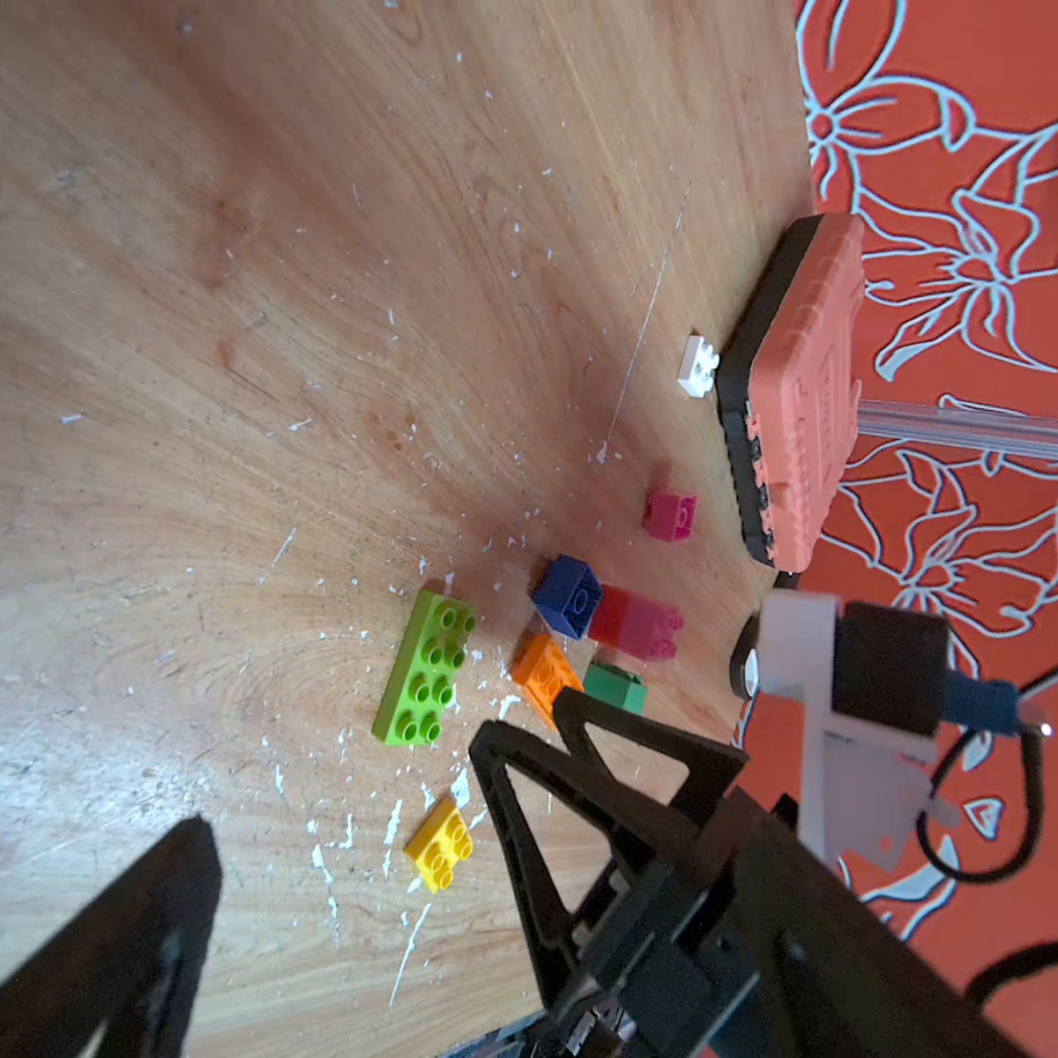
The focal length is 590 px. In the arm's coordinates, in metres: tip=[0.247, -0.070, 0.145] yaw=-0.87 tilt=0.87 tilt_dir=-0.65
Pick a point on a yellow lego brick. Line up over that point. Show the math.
Yellow lego brick: at (439, 846)
Where the gripper would land: (144, 606)
Gap right in the image ~ 0.113 m
Gap up in the image ~ -0.165 m
Image right, in the arm's axes = (cos(yaw), sin(yaw)) = (cos(-0.87), sin(-0.87)) = (0.645, -0.764)
Image up, in the arm's axes = (-sin(yaw), cos(yaw)) = (0.764, 0.645)
Move = gap right * image right + gap up * image up = 0.113 * (0.645, -0.764) + (-0.165) * (0.764, 0.645) = (-0.053, -0.193) m
New position = tip + move = (0.247, -0.070) + (-0.053, -0.193) = (0.194, -0.263) m
Distance to move = sqrt((-0.053)**2 + (-0.193)**2) = 0.200 m
Lined up to begin with (within 0.02 m)? 0.200 >= 0.02, so no
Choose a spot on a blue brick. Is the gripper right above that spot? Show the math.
Blue brick: at (568, 592)
Where the gripper would land: (144, 606)
Gap right in the image ~ 0.194 m
Gap up in the image ~ -0.055 m, after correcting for the viewing angle (in raw pixels, the point is above the landing spot)
Image right, in the arm's axes = (cos(yaw), sin(yaw)) = (cos(-0.87), sin(-0.87)) = (0.645, -0.764)
Image up, in the arm's axes = (-sin(yaw), cos(yaw)) = (0.764, 0.645)
Move = gap right * image right + gap up * image up = 0.194 * (0.645, -0.764) + (-0.055) * (0.764, 0.645) = (0.083, -0.184) m
New position = tip + move = (0.247, -0.070) + (0.083, -0.184) = (0.330, -0.254) m
Distance to move = sqrt(0.083**2 + (-0.184)**2) = 0.202 m
Lined up (within 0.02 m)? 0.202 >= 0.02, so no
